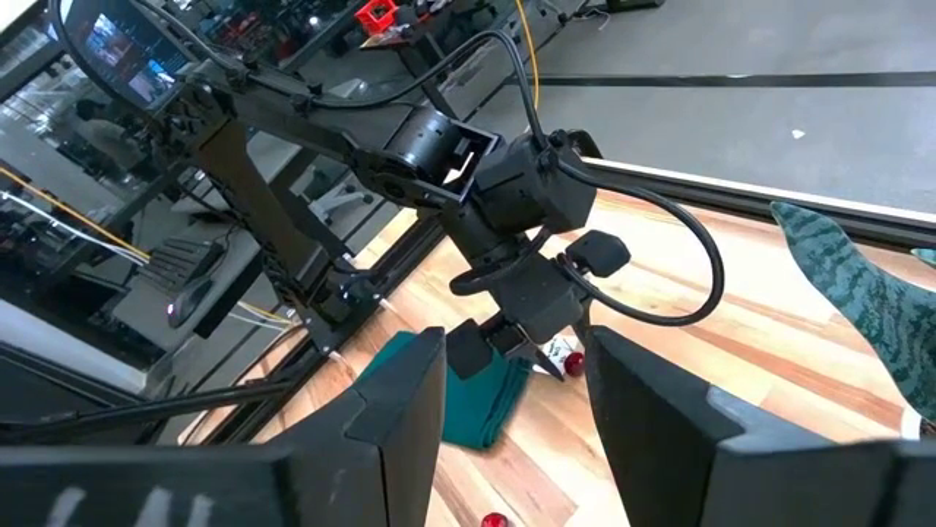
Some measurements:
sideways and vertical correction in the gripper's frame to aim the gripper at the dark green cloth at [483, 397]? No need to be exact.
Shift 1cm to the left and 25cm down.
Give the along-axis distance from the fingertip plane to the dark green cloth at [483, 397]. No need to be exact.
32cm ahead.
